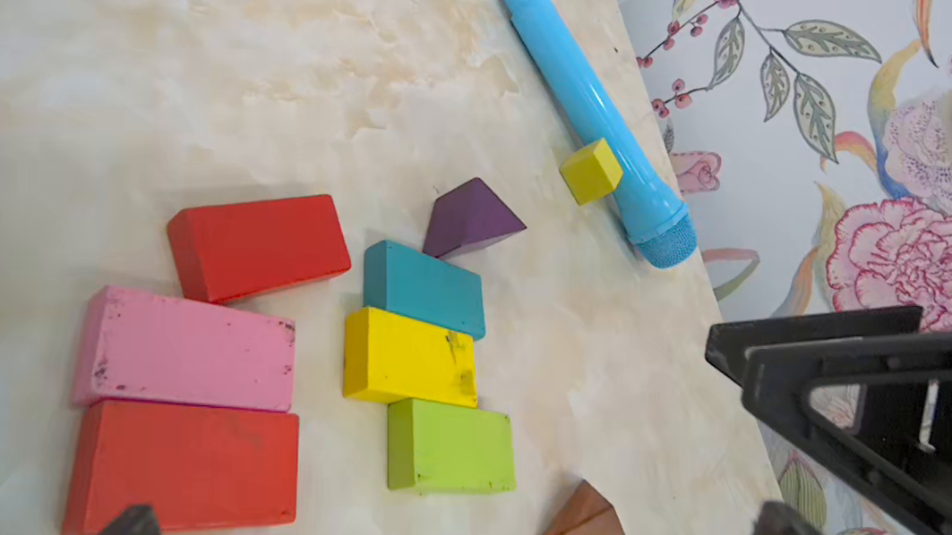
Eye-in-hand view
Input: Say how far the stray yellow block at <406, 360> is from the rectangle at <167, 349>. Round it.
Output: Roughly 9 centimeters in a straight line.
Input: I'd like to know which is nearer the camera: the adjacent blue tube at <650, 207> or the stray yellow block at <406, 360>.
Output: The stray yellow block, it seems.
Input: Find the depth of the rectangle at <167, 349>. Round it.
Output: Somewhere near 17 centimeters.
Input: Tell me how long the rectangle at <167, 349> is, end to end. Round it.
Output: around 6 centimeters
